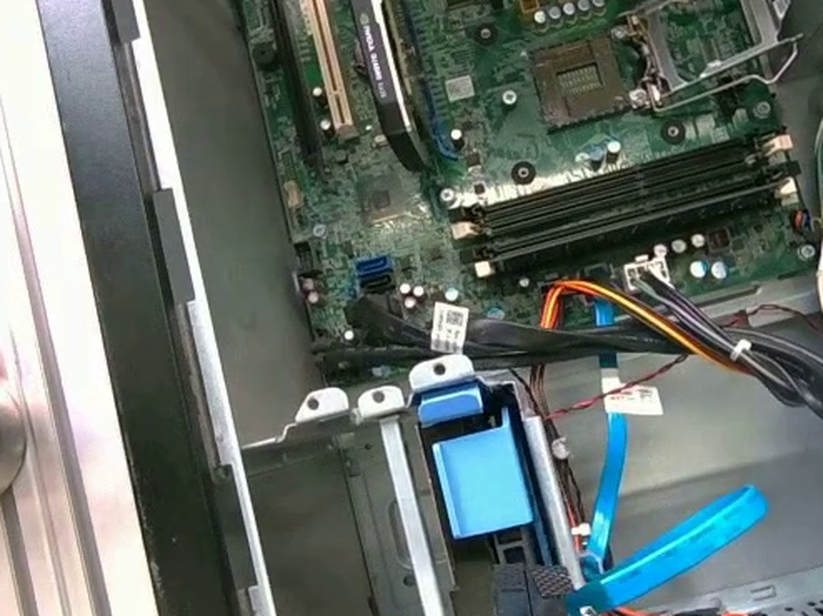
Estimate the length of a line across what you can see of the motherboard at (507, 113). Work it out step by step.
Actual span ≈ 24.7 cm
Opposite edges: (274, 148), (782, 72)
Span in pixels = √((782 - 274)² + (148 - 72)²) = 514 px
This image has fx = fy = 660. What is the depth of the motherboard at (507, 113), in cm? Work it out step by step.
Depth = focal length × actual span / span in pixels = 660 × 24.7 / 514 = 31.7 cm
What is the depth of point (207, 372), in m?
0.173
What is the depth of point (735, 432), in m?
0.324
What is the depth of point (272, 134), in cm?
33.7
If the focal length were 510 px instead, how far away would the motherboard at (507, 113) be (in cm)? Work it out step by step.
Depth = focal length × actual span / span in pixels = 510 × 24.7 / 514 = 24.5 cm
